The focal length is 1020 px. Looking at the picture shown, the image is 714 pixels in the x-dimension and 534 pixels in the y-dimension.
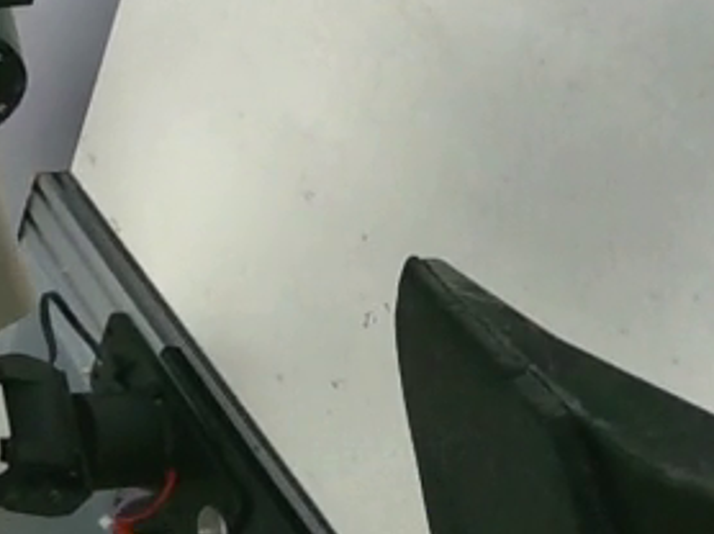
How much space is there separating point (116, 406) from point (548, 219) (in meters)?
0.32

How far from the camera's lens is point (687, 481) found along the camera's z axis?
71 mm

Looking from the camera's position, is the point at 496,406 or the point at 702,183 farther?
the point at 702,183

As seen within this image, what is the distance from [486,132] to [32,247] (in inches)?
20.35

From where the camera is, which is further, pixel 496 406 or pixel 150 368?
pixel 150 368

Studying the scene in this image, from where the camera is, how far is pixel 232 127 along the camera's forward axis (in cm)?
63.0

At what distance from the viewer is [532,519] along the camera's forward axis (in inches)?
3.81

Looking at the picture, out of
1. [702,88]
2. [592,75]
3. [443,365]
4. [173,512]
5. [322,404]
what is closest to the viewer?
[443,365]

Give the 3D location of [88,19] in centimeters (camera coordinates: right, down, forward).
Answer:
(-21.9, -20.2, 79.2)

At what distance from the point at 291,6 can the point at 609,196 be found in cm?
24.3

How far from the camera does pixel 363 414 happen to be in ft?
1.77

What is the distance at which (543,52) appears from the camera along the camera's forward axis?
0.45 m

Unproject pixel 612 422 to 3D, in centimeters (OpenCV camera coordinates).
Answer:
(2.1, 1.2, 8.9)

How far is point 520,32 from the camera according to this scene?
0.46m

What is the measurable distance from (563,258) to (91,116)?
461 millimetres

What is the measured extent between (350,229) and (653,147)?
7.19 inches

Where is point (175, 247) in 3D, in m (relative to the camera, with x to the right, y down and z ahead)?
(-0.123, -0.013, 0.681)

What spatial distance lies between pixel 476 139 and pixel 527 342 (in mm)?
377

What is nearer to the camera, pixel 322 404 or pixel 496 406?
pixel 496 406

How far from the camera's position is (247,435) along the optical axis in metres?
0.61

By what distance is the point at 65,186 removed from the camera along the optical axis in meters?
0.84

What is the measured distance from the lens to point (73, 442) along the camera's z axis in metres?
0.61

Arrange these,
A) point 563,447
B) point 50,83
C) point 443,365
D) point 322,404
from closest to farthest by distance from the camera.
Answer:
point 563,447
point 443,365
point 322,404
point 50,83
